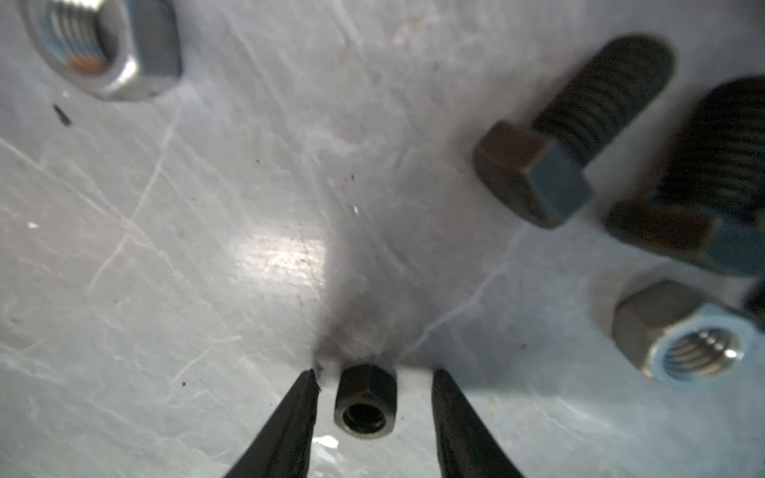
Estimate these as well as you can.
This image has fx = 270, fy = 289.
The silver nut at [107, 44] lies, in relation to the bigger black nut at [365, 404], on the left side of it in the image.
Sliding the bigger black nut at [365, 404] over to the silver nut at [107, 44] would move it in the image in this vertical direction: up.
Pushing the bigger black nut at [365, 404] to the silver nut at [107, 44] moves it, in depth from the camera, closer
